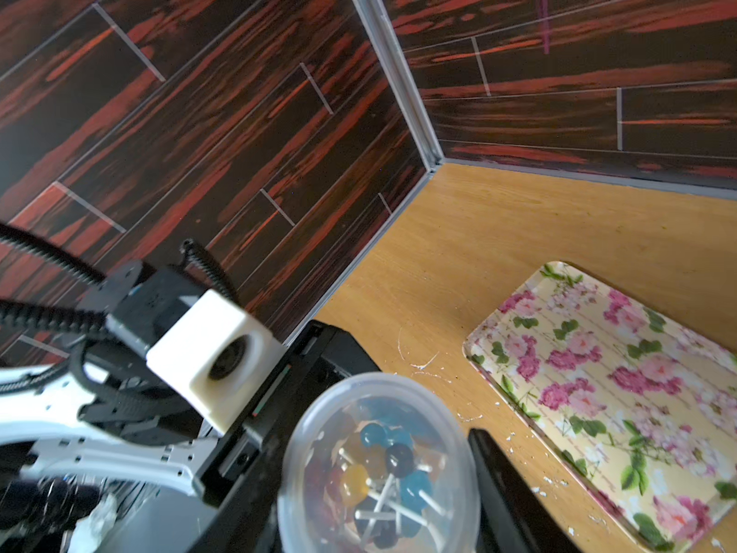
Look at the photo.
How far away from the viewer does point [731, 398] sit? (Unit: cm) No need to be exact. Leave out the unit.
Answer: 32
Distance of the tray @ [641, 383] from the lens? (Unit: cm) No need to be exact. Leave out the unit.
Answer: 37
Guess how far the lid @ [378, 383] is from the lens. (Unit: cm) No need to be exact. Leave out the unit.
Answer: 10
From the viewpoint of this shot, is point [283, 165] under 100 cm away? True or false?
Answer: true
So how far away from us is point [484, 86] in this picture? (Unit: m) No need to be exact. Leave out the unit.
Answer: 0.62
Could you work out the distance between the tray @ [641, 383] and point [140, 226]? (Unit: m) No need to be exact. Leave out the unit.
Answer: 0.80
